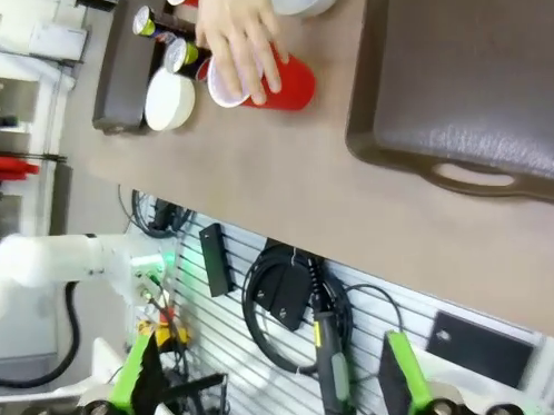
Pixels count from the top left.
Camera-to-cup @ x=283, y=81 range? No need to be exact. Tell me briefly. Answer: Estimated at 45 cm.
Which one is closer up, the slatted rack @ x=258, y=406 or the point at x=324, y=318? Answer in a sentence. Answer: The point at x=324, y=318 is closest.
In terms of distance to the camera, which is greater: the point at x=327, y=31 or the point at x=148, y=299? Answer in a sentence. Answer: It would be the point at x=148, y=299.
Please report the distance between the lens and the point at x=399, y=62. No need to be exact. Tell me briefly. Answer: Looks like 42 cm.
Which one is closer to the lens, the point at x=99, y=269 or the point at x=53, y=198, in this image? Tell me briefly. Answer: The point at x=99, y=269, I think.
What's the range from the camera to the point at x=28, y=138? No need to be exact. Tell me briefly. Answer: 346 cm or so.
